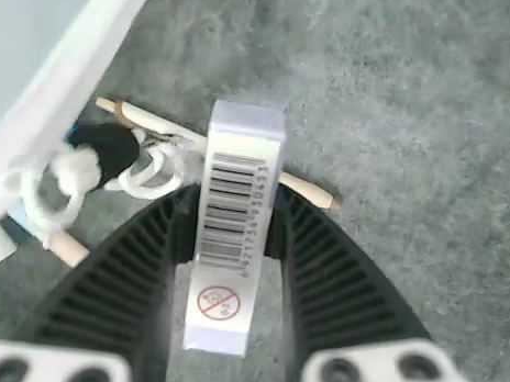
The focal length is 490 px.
Camera-to-small barcoded eraser range in meters? Tell me briefly.
Roughly 0.11 metres from the viewpoint.
